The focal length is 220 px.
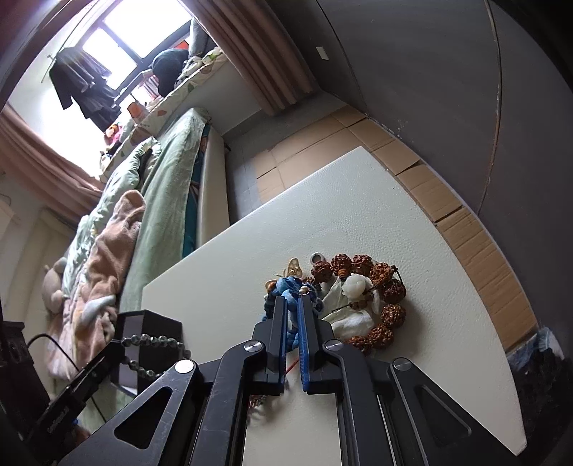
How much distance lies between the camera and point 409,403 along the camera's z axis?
46mm

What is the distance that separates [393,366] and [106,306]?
1.773ft

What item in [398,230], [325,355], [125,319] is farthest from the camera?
[125,319]

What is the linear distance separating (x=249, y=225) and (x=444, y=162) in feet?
2.19

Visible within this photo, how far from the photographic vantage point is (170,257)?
477 millimetres

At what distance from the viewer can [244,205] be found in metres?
1.07

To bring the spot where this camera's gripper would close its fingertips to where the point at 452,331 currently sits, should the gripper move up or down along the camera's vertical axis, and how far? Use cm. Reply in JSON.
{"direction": "down", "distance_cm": 2.3}

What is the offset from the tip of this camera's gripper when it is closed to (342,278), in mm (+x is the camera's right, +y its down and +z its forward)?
(38, -13, 32)

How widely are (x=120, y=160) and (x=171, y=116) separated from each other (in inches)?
23.07

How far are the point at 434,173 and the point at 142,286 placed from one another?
921 mm

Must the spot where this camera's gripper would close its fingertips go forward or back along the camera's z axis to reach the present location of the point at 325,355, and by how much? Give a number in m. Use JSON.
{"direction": "back", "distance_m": 0.054}

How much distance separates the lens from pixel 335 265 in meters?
0.17

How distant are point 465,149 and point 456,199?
0.642ft

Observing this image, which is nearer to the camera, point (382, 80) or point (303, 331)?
point (303, 331)

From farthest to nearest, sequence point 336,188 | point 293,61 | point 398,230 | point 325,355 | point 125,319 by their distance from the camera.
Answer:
point 293,61 → point 125,319 → point 336,188 → point 398,230 → point 325,355

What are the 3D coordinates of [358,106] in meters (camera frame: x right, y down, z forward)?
(0.366, -0.750, 0.963)

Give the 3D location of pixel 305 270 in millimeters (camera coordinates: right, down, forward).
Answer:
(15, 22, 205)

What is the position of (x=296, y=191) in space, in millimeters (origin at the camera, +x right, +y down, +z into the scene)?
(8, -67, 261)

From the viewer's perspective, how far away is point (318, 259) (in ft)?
0.67

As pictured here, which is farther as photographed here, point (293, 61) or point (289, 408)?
point (293, 61)

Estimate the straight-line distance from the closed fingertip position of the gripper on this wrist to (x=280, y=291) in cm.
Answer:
1.4

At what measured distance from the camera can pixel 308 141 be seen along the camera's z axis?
1071 millimetres

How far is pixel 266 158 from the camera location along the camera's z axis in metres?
1.18

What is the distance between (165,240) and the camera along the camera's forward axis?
48.8 cm

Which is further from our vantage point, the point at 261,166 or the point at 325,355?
the point at 261,166

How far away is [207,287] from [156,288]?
0.464ft

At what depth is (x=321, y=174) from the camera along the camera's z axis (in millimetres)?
252
